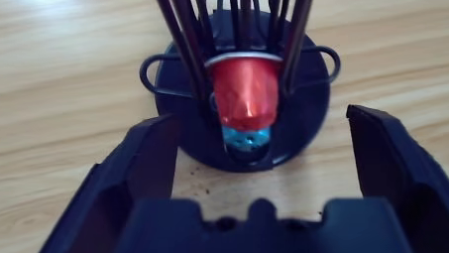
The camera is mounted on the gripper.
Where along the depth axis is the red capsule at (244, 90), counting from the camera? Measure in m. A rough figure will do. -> About 0.12 m from the camera.
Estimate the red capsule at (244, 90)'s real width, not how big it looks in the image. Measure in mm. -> 27 mm, roughly.
